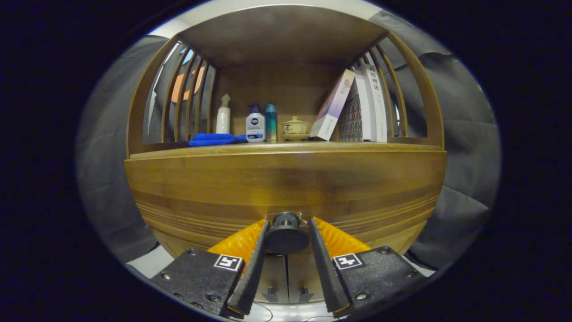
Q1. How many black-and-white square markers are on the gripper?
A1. There are two square markers on the gripper.

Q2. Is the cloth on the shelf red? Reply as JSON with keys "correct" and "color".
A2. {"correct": false, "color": "blue"}

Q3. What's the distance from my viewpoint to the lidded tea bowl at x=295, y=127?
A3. approx. 39.1 centimetres

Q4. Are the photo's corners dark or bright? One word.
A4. Dark

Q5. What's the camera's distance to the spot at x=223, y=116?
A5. approx. 40.8 centimetres

